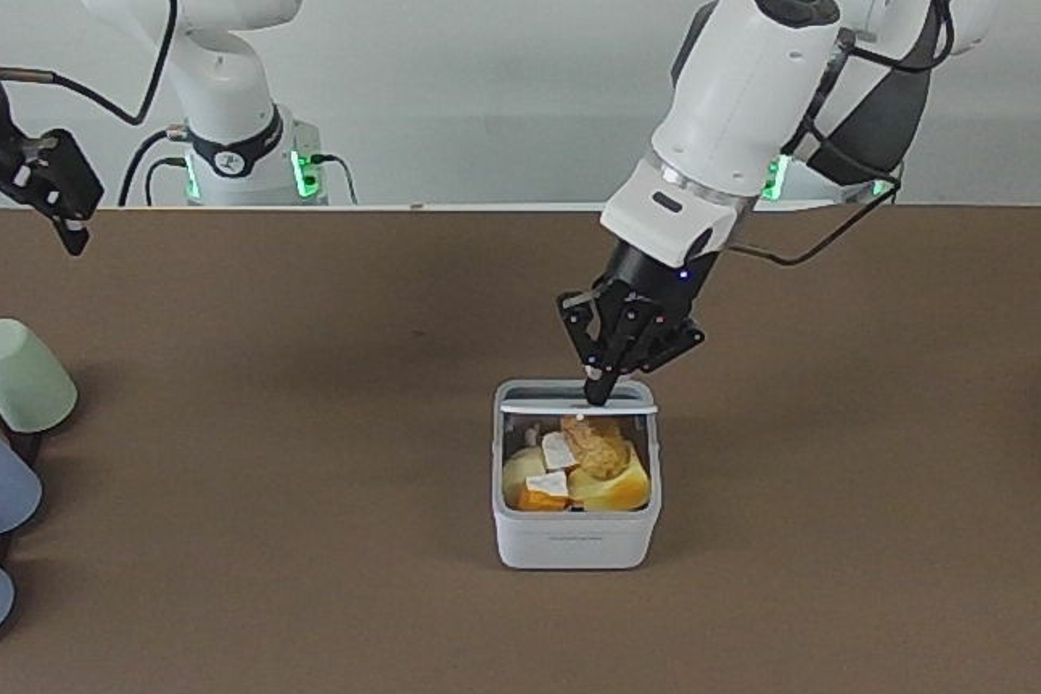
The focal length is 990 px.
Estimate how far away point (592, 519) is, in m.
0.864
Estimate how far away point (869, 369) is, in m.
1.105
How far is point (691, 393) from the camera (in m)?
1.084
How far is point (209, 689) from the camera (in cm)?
87.8
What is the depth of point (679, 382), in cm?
109.3
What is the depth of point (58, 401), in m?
1.007
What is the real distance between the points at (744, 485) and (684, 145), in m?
0.451
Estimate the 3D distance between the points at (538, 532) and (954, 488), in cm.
45.2
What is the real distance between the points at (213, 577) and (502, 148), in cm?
123.5
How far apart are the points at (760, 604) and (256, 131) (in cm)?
85.0
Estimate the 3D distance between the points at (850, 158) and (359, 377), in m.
0.587
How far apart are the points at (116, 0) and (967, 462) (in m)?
1.048
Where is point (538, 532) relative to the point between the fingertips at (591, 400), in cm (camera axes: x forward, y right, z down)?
3.7, -4.5, 11.7
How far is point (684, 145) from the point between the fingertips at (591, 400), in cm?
24.7
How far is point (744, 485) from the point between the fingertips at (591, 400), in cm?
26.2
